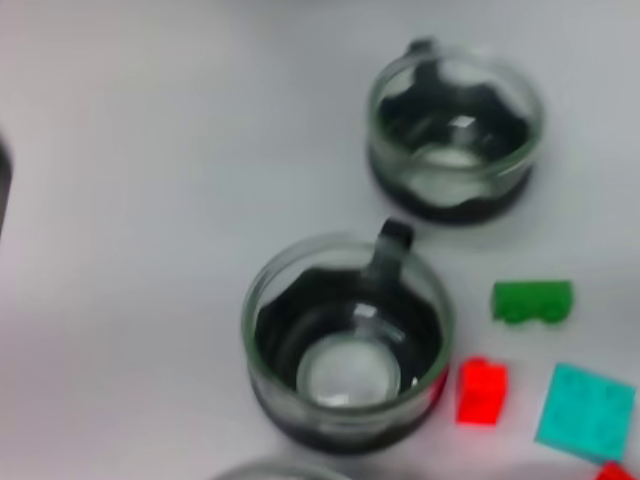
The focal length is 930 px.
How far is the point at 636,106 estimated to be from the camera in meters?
0.449

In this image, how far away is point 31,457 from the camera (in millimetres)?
354

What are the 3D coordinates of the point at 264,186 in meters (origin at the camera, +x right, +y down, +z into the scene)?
(-0.025, -0.024, 0.425)

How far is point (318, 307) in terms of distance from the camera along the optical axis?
364 mm

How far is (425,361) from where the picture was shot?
1.150 feet

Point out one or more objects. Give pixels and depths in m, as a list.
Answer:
- teal block (585, 413): 0.345 m
- green block (531, 302): 0.366 m

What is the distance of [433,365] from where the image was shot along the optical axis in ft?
1.110

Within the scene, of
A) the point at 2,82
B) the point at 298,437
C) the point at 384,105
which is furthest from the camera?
the point at 2,82

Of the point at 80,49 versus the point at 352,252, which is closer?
the point at 352,252

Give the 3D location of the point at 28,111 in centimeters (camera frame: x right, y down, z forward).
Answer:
(-13.8, -6.2, 45.7)

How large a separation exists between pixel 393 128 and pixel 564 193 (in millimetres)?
85

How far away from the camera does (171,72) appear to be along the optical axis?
47.2cm

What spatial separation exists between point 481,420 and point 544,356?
41 mm

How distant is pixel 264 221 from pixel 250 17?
0.456 feet

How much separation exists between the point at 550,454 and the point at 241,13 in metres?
0.282

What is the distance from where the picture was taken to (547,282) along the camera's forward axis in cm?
36.9

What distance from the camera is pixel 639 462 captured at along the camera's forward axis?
346mm

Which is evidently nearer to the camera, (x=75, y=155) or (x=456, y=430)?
(x=456, y=430)
